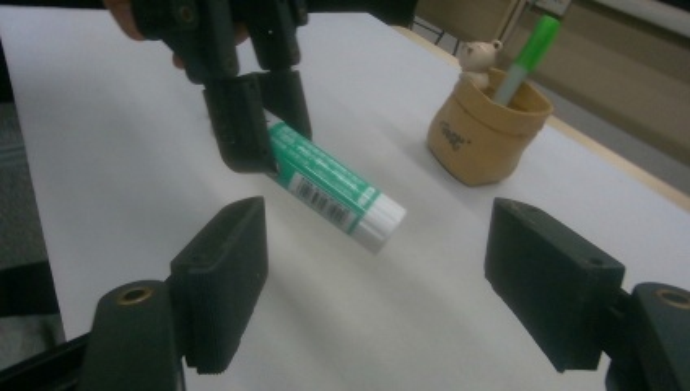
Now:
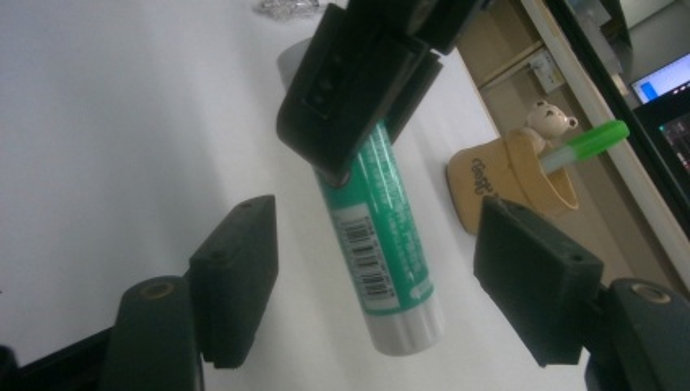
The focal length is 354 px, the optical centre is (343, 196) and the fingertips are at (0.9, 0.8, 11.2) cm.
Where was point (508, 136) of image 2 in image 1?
[455, 88]
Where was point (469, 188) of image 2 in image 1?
[447, 148]
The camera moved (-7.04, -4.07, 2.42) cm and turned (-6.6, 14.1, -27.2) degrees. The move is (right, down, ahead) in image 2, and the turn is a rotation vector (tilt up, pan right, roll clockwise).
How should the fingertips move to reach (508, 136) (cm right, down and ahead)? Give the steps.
Match in image 1: (455, 88)
Lens distortion: small
Without the rotation = (455, 88) rotated by (6.6, -14.1, 27.2) degrees = (414, 94)
Shift in x = 414 - 508 = -94 px
Pixels from centre = 414 - 343 = 71 px
Depth = (focal length · move right - pixels from centre · move ahead) / shift = (354 · (-7.04) - 71 · 2.42) / (-94) = (-2492.16 - 171.82) / (-94) = -2663.98 / (-94) = 28.3 cm
Right of the camera ≈ 13.3 cm
Down from the camera ≈ -4.9 cm
From the fingertips = (right, down, depth) - fingertips = (13.3, -4.9, 28.3) - (0.9, 0.8, 11.2) = (12.4, -5.7, 17.1) cm
Would the fingertips close on that exact spot? no
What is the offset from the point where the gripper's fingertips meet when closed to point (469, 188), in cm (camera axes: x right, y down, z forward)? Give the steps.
Match in image 1: (447, 148)
Lens distortion: small
Without the rotation = (447, 148) rotated by (6.6, -14.1, 27.2) degrees = (380, 142)
Shift in x = 380 - 469 = -89 px
Pixels from centre = 380 - 343 = 37 px
Depth = (focal length · move right - pixels from centre · move ahead) / shift = (354 · (-7.04) - 37 · 2.42) / (-89) = (-2492.16 - 89.54) / (-89) = -2581.7 / (-89) = 29.0 cm
Right of the camera = (x - centre x) · depth / focal length = (469 - 343) · 29.0 / 354 = 10.3 cm
Down from the camera = (y - centre y) · depth / focal length = (188 - 196) · 29.0 / 354 = -0.7 cm
From the fingertips = (right, down, depth) - fingertips = (10.3, -0.7, 29.0) - (0.9, 0.8, 11.2) = (9.4, -1.5, 17.8) cm
Would the fingertips close on that exact spot? no
